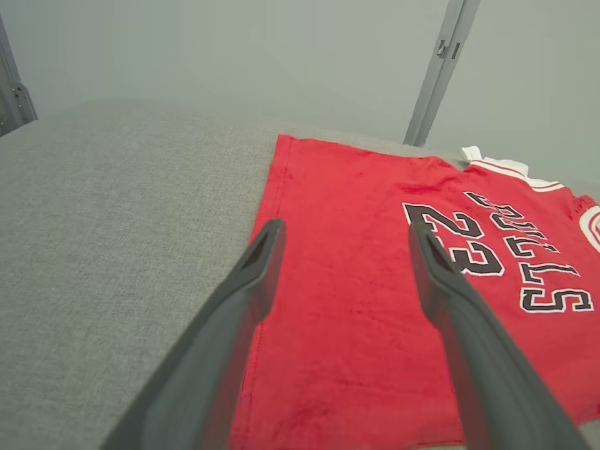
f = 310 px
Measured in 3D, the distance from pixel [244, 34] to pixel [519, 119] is 70 cm.
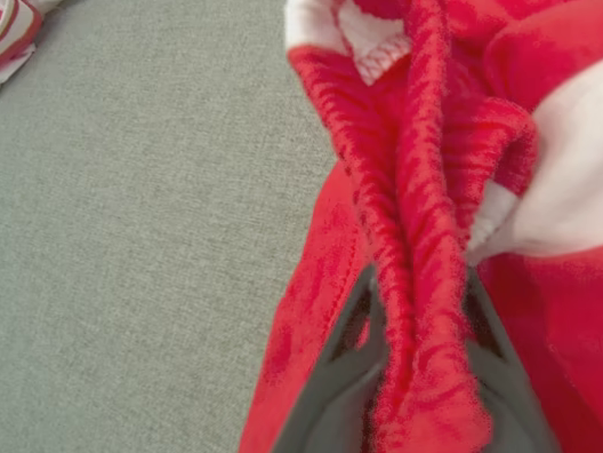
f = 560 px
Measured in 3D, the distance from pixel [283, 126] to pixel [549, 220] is 12 cm.
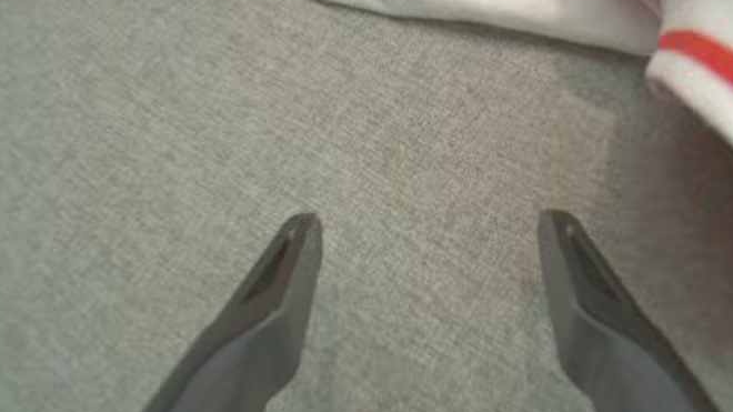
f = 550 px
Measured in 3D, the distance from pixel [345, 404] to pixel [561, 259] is 5 cm.
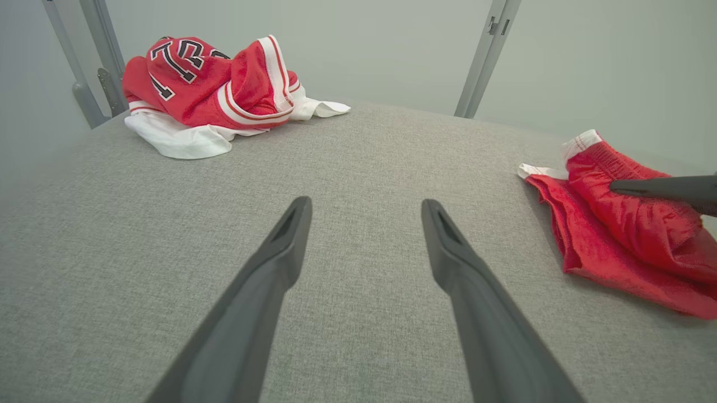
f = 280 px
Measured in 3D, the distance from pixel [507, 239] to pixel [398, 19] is 60 cm.
